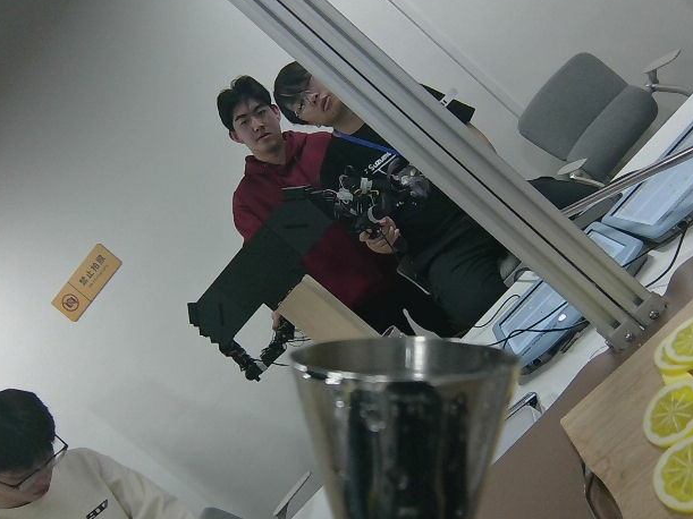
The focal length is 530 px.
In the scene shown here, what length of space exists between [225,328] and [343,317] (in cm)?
27.6

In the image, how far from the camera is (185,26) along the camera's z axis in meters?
2.397

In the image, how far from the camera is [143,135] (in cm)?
246.0

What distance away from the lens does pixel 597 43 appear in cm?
230.6

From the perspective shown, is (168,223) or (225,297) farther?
(168,223)

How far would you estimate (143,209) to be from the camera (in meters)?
2.502

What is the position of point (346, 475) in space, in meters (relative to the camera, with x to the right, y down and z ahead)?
(0.000, 0.087, 0.213)

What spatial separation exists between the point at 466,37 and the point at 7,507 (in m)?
2.294

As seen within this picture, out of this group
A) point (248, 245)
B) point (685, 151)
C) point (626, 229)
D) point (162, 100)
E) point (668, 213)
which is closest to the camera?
point (685, 151)

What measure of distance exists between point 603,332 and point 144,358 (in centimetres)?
243.5

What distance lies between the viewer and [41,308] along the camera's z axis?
8.455 ft

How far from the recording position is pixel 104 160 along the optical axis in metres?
2.480

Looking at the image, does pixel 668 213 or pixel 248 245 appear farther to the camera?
pixel 248 245

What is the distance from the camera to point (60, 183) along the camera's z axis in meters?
2.501

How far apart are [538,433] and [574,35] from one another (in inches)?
88.26

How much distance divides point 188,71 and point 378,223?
1.643 metres

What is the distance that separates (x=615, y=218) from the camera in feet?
3.144

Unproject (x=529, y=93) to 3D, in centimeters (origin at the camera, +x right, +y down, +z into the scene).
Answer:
(81.4, -74.1, 234.5)

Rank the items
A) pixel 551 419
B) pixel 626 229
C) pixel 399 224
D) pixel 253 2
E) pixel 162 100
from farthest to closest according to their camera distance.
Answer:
pixel 162 100, pixel 399 224, pixel 626 229, pixel 551 419, pixel 253 2

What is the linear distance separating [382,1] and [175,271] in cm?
155.8

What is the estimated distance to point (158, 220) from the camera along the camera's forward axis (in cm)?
250.6

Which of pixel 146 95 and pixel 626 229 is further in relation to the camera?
pixel 146 95

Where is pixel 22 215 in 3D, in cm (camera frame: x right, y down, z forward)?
(-154.8, -20.9, 252.5)
